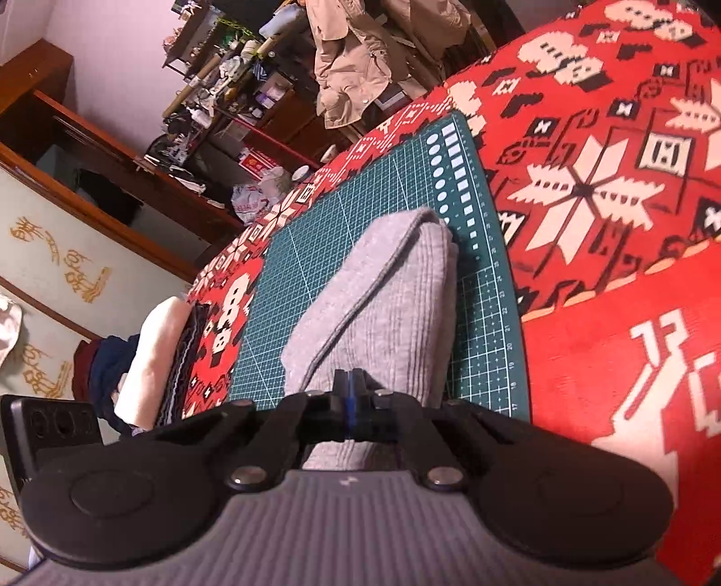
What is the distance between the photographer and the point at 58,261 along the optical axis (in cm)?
139.1

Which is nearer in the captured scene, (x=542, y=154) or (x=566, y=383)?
(x=566, y=383)

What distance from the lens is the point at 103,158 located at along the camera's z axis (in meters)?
2.171

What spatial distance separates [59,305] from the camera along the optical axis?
1.354m

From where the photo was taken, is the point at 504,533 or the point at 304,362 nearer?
the point at 504,533

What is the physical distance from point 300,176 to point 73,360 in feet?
5.451

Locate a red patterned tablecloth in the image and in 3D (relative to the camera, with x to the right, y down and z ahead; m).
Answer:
(609, 180), at (0.146, -0.065, 0.136)

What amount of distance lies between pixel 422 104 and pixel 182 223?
298.5 cm

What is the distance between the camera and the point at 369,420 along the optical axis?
0.300ft

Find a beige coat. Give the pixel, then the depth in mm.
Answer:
(356, 59), 760 mm

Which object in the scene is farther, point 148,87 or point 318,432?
point 148,87

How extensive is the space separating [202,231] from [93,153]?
1.323 m

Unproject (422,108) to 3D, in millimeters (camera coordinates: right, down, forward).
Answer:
(86, -215, 331)

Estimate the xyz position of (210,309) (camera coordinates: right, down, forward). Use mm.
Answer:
(-226, 18, 523)

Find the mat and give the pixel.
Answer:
(487, 293)

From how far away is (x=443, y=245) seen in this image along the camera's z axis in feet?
0.546

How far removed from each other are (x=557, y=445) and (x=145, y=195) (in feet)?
10.740

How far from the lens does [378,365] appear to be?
0.459 ft

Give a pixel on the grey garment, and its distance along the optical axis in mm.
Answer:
(388, 293), 165 mm

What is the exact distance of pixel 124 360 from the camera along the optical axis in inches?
51.84

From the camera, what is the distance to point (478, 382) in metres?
0.151
